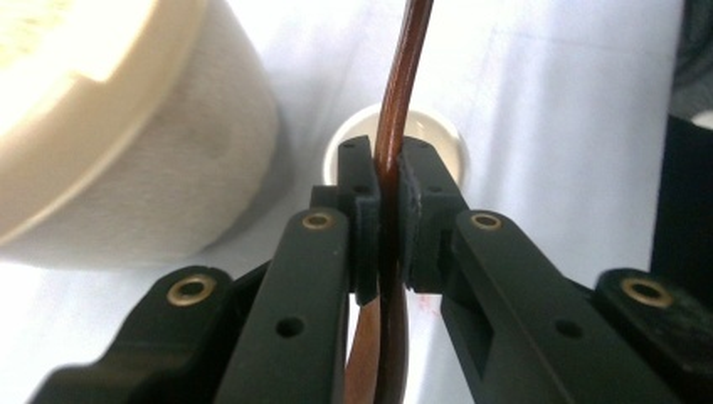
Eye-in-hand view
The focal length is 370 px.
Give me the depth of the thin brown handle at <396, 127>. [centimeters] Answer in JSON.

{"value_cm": 10.3}

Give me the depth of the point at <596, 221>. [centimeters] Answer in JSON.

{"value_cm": 20.3}

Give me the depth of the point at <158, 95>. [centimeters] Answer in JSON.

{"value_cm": 11.2}

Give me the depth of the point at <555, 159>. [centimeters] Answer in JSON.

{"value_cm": 21.6}

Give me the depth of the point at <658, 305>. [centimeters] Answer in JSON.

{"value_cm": 6.0}

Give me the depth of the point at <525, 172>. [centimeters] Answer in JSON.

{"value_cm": 21.7}

